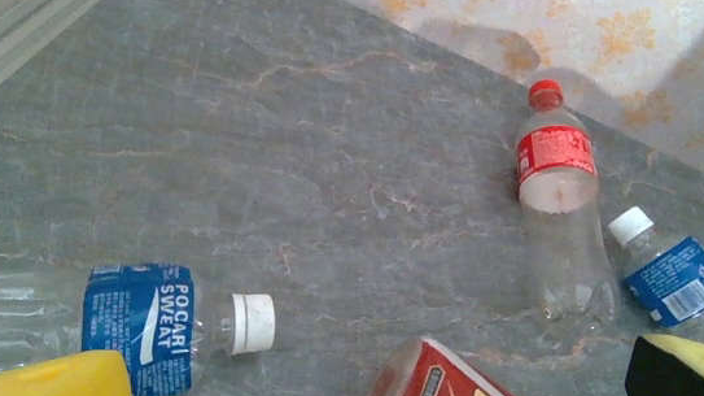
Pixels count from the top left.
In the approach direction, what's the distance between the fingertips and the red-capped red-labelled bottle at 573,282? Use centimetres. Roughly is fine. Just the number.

21

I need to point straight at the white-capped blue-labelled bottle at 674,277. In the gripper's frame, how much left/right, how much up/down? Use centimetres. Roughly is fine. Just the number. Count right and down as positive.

+22, +16

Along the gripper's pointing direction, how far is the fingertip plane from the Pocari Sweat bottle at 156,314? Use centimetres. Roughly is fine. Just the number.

11

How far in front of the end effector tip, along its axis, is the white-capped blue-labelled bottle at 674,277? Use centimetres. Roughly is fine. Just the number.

24

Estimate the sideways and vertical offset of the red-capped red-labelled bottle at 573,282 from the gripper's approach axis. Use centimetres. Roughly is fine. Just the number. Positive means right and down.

+13, +14

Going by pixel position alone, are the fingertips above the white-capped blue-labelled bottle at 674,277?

no

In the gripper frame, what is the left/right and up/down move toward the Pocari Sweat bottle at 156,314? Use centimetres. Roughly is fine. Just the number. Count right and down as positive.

-10, +9

